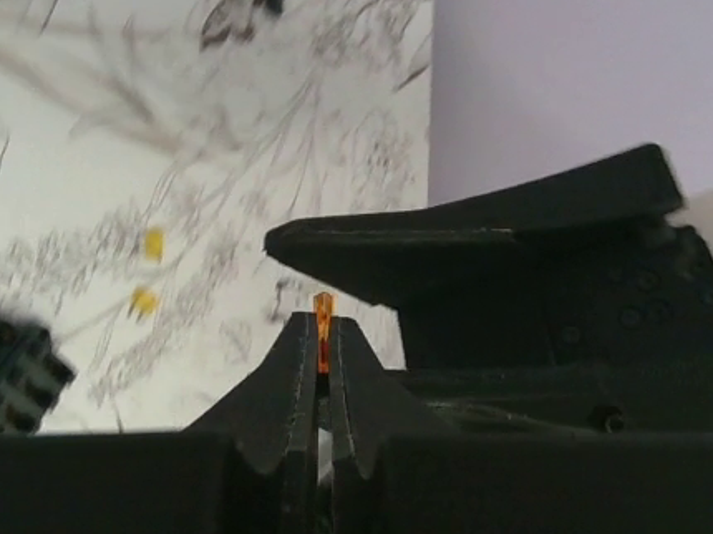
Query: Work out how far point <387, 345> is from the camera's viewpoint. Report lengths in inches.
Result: around 29.9 inches
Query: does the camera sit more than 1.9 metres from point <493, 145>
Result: no
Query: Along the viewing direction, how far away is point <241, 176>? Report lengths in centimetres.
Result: around 48.5 centimetres
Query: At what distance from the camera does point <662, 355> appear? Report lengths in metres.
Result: around 0.188 metres
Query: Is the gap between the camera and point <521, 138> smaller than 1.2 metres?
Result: yes
